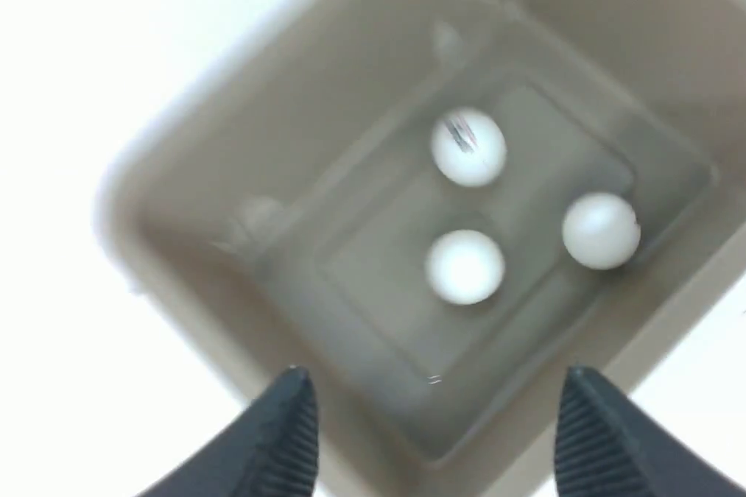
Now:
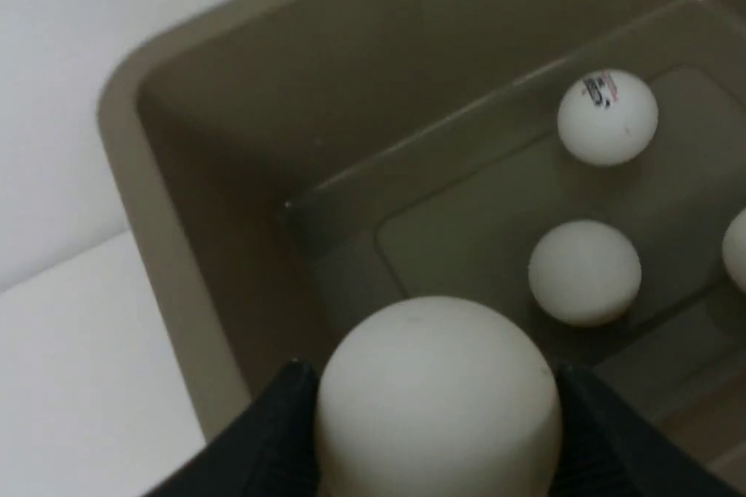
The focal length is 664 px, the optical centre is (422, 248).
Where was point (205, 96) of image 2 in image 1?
[174, 213]
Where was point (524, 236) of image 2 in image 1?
[427, 246]
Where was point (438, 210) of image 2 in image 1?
[358, 238]
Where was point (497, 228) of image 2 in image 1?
[406, 244]
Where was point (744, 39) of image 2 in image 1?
[555, 54]
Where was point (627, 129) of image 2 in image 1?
[486, 163]
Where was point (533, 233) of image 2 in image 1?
[432, 242]
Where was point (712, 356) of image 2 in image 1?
[568, 308]
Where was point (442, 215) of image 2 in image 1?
[363, 241]
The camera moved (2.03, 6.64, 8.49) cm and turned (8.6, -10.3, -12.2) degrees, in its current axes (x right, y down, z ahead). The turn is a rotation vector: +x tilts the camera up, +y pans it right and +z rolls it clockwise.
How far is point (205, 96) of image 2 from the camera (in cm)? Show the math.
Match in image 1: (174, 213)
Lens distortion: small
Without the rotation = (174, 213) rotated by (-8.6, 10.3, 12.2) degrees = (304, 275)
Shift in y = 275 - 96 = 179 px
Pixels from centre = 275 - 248 = 27 px
Depth = (focal length · move down - pixels from centre · move ahead) / shift = (664 · 6.64 - 27 · 8.49) / 179 = (4408.96 - 229.23) / 179 = 4179.73 / 179 = 23.4 cm
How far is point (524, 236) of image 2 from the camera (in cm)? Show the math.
Match in image 1: (427, 246)
Lens distortion: small
Without the rotation = (427, 246) rotated by (-8.6, 10.3, 12.2) degrees = (537, 361)
Shift in y = 361 - 236 = 125 px
Pixels from centre = 361 - 248 = 113 px
Depth = (focal length · move down - pixels from centre · move ahead) / shift = (664 · 6.64 - 113 · 8.49) / 125 = (4408.96 - 959.37) / 125 = 3449.59 / 125 = 27.6 cm
